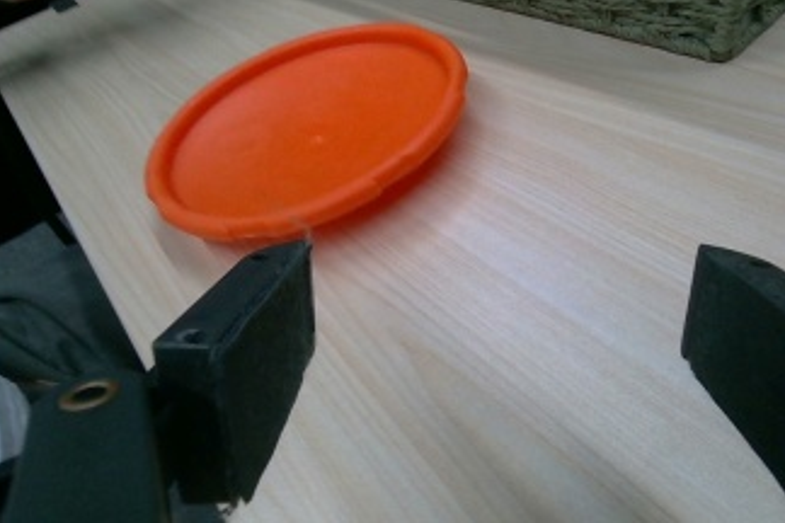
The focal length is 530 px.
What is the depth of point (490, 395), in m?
0.149
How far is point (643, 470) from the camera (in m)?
0.127
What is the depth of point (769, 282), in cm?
7.9
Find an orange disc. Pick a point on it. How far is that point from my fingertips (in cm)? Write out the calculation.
Where the fingertips would meet: at (489, 263), depth ≈ 11.2 cm
Orange disc: at (325, 117), depth ≈ 25.3 cm
Ahead = object depth - fingertip depth = 25.3 - 11.2 = 14.1 cm
Right of the fingertips ≈ -6.7 cm
Down from the fingertips ≈ -6.2 cm
Distance = √(ahead² + right² + down²) = √(14.1² + (-6.7)² + (-6.2)²) = 16.8 cm
